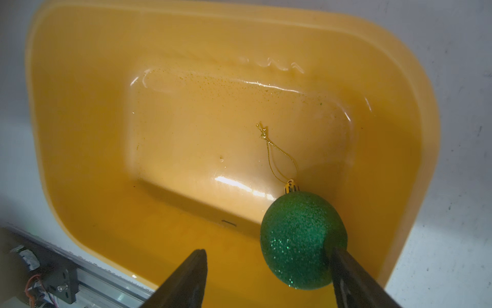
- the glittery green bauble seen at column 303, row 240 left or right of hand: Right
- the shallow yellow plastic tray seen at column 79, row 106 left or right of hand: Left
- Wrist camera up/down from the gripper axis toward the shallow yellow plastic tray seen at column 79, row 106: Up
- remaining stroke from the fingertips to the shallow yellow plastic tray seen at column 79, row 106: 3.1 in
